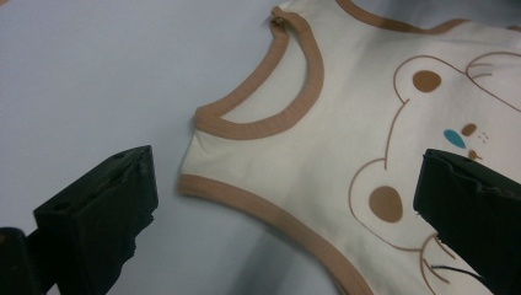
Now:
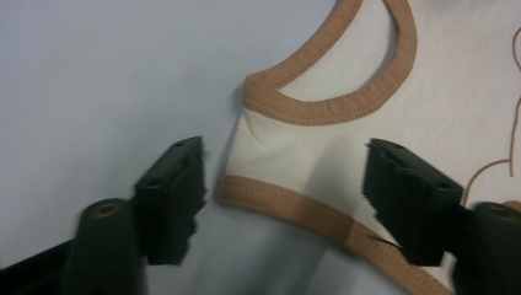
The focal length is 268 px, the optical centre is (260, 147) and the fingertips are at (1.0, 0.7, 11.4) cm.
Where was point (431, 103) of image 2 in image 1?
[331, 121]
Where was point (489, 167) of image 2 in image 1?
[370, 164]
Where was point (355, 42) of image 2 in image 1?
[279, 80]
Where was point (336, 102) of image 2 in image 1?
[261, 123]
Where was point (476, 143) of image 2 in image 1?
[362, 147]
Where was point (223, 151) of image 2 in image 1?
[180, 159]
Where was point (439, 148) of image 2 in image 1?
[335, 152]
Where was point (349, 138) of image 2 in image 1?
[270, 147]
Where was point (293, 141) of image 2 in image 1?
[230, 151]
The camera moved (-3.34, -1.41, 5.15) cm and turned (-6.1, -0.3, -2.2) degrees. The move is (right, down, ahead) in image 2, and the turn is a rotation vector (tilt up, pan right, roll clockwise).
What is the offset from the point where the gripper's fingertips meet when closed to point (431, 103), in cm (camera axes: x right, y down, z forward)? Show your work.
Same point in image 1: (331, 121)
Lens distortion: small
With the camera's turn undone = (331, 121) rotated by (6.1, 0.3, 2.2) degrees = (335, 95)
Disparity in x = 335 - 431 = -96 px
Pixels from centre = 335 - 260 = 75 px
Depth = (focal length * move right - pixels from centre * move ahead) / disparity = (268 * (-3.34) - 75 * 5.15) / (-96) = (-895.12 - 386.25) / (-96) = -1281.37 / (-96) = 13.3 cm
Right of the camera = (x - centre x) * depth / focal length = (431 - 260) * 13.3 / 268 = 8.5 cm
Down from the camera = (y - centre y) * depth / focal length = (103 - 147) * 13.3 / 268 = -2.2 cm
Offset = (right, down, depth) - fingertips = (8.5, -2.2, 13.3) - (1.0, 0.7, 11.4) = (7.5, -2.9, 1.9) cm
Is that point where the fingertips would close? no
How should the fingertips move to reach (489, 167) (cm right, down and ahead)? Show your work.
Same point in image 1: (370, 164)
Lens distortion: small
With the camera's turn undone = (370, 164) rotated by (6.1, 0.3, 2.2) degrees = (371, 140)
Disparity in x = 371 - 489 = -118 px
Pixels from centre = 371 - 260 = 111 px
Depth = (focal length * move right - pixels from centre * move ahead) / disparity = (268 * (-3.34) - 111 * 5.15) / (-118) = (-895.12 - 571.65) / (-118) = -1466.77 / (-118) = 12.4 cm
Right of the camera = (x - centre x) * depth / focal length = (489 - 260) * 12.4 / 268 = 10.6 cm
Down from the camera = (y - centre y) * depth / focal length = (167 - 147) * 12.4 / 268 = 0.9 cm
Offset = (right, down, depth) - fingertips = (10.6, 0.9, 12.4) - (1.0, 0.7, 11.4) = (9.6, 0.2, 1.0) cm
Is that point where the fingertips would close? no
